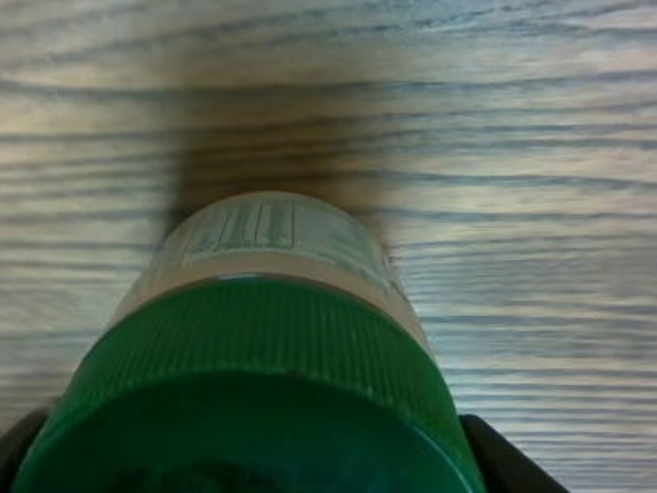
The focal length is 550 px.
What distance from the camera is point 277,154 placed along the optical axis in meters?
0.138

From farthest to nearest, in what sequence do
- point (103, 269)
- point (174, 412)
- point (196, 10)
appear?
point (103, 269) > point (196, 10) > point (174, 412)

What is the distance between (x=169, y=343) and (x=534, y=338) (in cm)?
11.9

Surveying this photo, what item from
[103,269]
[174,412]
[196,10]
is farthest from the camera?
[103,269]

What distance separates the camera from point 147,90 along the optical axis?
5.19 inches

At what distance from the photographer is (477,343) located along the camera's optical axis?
15.7 cm

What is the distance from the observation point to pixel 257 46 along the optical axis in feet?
0.425

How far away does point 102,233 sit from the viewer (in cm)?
14.3

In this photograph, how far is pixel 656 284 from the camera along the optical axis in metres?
0.152

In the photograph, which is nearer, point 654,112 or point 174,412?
point 174,412

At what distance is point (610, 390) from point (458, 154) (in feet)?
0.269

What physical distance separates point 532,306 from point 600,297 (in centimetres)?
1.7

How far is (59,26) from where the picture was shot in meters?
0.126

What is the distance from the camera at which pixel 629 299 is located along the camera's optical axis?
6.04 inches

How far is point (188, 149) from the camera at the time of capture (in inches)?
5.38

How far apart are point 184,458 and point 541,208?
114mm

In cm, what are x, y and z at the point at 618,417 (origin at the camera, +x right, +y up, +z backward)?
(8.2, -4.9, -16.5)

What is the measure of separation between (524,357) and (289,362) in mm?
114

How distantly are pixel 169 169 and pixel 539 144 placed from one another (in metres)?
0.092

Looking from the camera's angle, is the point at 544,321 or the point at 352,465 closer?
the point at 352,465

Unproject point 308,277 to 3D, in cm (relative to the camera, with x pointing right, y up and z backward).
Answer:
(-0.3, -0.5, -8.0)

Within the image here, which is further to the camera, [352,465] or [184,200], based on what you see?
[184,200]

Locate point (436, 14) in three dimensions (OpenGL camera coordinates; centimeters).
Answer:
(2.5, 5.4, -12.9)
